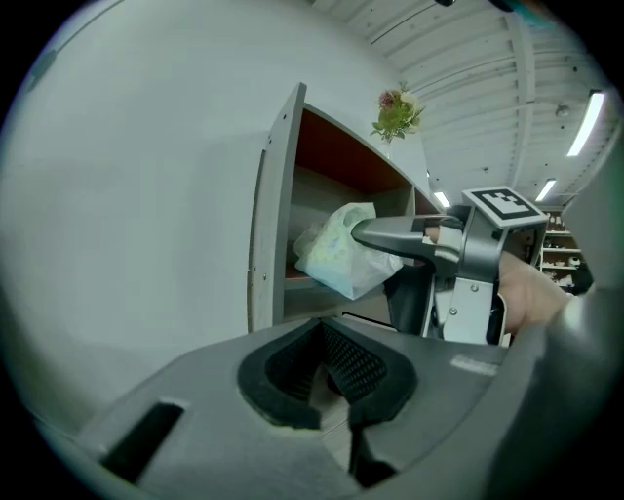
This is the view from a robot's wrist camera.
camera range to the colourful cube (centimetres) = no colourful cube in view
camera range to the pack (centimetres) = 14.2
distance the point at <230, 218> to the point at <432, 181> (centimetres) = 428.0
